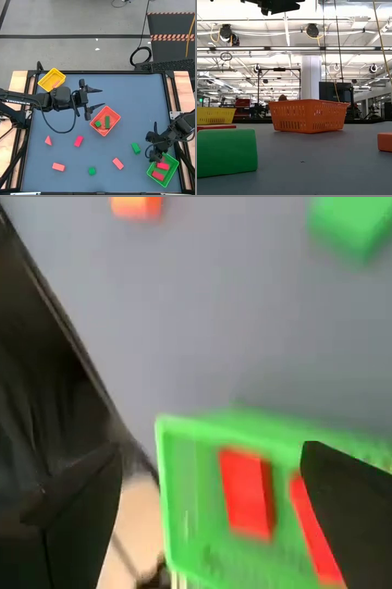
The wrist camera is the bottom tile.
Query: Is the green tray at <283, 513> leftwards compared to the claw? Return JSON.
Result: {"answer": false}
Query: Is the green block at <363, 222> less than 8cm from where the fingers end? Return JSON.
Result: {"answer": false}
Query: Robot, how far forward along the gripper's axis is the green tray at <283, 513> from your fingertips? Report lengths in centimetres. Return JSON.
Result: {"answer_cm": 7}
